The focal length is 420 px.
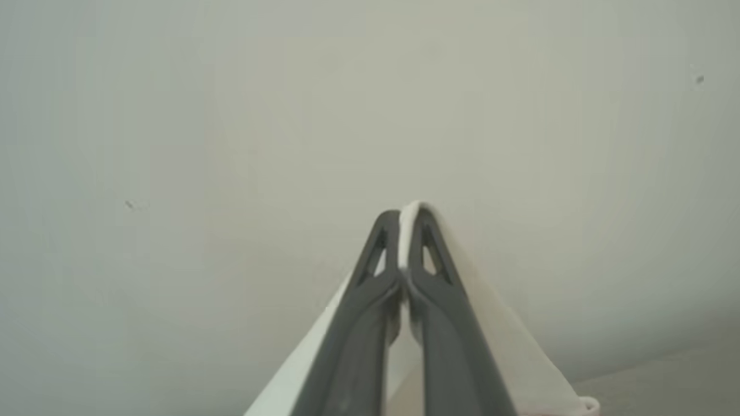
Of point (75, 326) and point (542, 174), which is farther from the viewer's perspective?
point (75, 326)

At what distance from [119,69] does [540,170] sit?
413 millimetres

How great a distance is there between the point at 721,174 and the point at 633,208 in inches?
3.50

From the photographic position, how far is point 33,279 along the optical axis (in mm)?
547

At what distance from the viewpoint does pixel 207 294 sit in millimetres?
514

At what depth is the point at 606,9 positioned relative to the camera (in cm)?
32.7

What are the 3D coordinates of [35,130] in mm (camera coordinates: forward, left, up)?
(458, 342, 80)

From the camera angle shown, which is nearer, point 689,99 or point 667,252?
point 689,99

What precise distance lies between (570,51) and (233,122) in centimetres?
32.2

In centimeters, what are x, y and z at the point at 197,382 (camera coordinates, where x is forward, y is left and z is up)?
(58.2, 23.0, -23.6)

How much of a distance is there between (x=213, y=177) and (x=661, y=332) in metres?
0.537

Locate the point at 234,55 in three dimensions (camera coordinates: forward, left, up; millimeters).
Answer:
(391, 122, 139)

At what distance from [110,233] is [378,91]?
347 millimetres

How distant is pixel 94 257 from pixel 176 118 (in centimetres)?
21.6

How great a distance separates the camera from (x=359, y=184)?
1.403ft

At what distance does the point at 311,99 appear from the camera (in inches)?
15.69

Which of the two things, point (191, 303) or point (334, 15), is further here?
point (191, 303)

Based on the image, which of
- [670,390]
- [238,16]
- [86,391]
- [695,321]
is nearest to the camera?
[670,390]

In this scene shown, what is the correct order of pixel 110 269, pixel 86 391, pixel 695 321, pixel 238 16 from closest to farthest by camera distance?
1. pixel 238 16
2. pixel 695 321
3. pixel 110 269
4. pixel 86 391

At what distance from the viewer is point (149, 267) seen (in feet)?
1.677

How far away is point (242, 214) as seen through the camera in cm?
46.2

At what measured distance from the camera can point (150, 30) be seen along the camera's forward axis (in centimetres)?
39.2

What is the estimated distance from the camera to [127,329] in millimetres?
558
